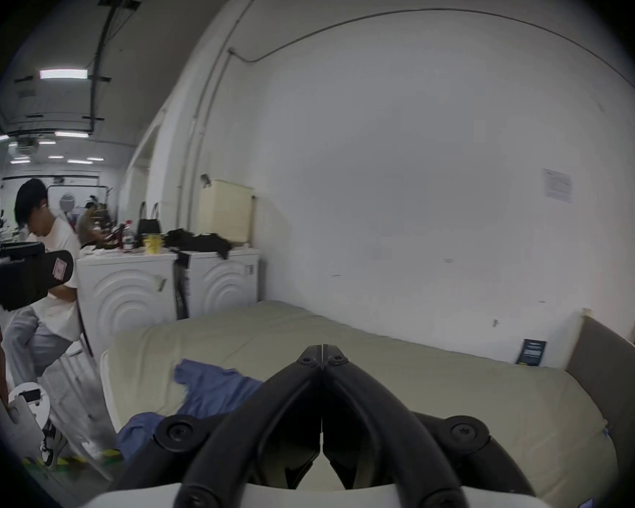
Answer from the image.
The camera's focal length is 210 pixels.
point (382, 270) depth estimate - 114.3cm
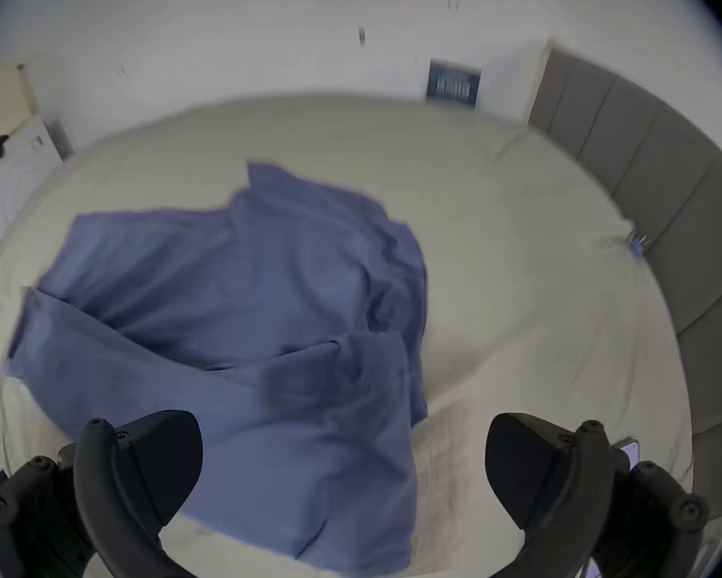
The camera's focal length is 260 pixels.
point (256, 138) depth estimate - 42.9cm
